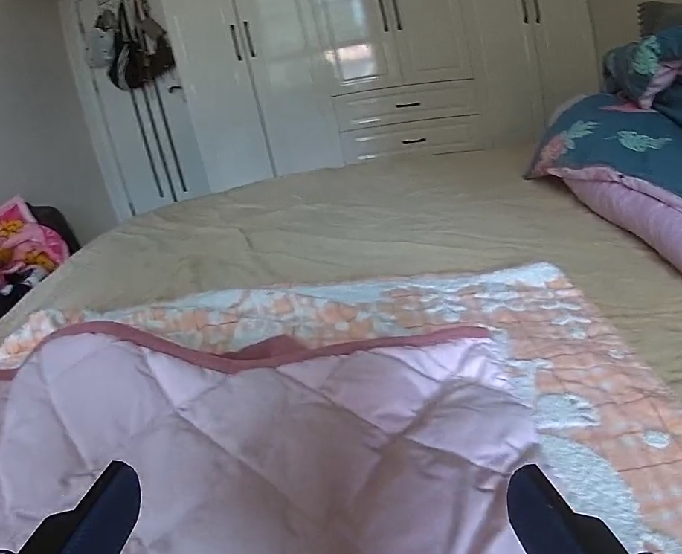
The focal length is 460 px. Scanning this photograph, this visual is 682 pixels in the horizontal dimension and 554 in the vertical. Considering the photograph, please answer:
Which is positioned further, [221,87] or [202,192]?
[202,192]

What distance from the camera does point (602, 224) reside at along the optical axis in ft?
2.564

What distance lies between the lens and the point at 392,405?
0.284 m

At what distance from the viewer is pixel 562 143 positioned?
935mm

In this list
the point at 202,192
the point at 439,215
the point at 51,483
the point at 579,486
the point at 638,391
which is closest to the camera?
the point at 51,483

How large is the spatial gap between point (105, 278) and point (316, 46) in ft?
6.086

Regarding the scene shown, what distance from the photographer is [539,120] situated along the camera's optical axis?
2.366 m

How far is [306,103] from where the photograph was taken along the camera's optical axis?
7.885 ft

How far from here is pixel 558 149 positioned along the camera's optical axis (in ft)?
3.094

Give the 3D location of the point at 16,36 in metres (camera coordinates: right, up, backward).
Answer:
(-2.037, 1.664, -2.104)

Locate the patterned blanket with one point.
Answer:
[610, 434]

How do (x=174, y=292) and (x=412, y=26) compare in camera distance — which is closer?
(x=174, y=292)

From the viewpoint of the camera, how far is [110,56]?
2.665 metres

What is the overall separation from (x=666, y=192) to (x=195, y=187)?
3.027 metres

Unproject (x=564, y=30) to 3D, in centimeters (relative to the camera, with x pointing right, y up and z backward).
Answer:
(127.2, 146.2, -213.4)

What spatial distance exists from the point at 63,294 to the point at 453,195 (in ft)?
3.142

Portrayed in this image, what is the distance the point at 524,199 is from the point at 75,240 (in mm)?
2192

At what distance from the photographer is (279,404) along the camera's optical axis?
0.292 m

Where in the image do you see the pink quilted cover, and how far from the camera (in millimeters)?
(268,494), 228 millimeters
